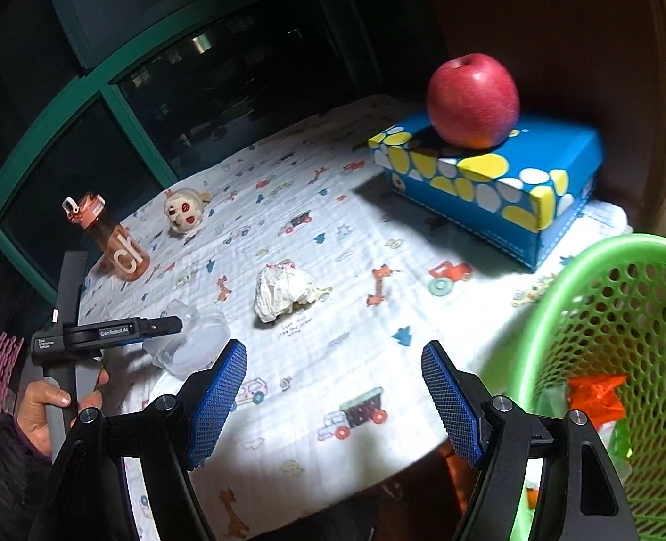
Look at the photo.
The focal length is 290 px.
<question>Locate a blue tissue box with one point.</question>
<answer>(487, 176)</answer>
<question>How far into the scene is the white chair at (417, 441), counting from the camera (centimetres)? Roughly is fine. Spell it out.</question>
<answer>white chair not found</answer>
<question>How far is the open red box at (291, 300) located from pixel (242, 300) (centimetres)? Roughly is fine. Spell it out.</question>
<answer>no open red box in this image</answer>
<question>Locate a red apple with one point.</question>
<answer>(473, 99)</answer>
